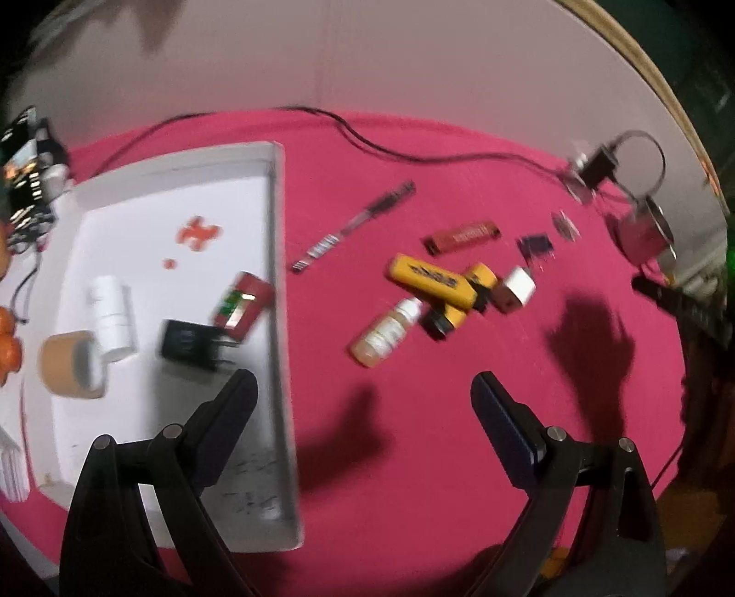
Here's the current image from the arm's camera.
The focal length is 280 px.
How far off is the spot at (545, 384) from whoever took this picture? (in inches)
around 8.3 inches

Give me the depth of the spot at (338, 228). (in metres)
around 0.235 metres

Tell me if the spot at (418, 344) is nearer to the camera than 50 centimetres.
yes

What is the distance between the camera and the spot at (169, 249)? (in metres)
around 0.201 metres

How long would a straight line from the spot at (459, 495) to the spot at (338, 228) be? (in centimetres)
around 23.9 centimetres

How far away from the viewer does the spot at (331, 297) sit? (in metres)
around 0.212 metres

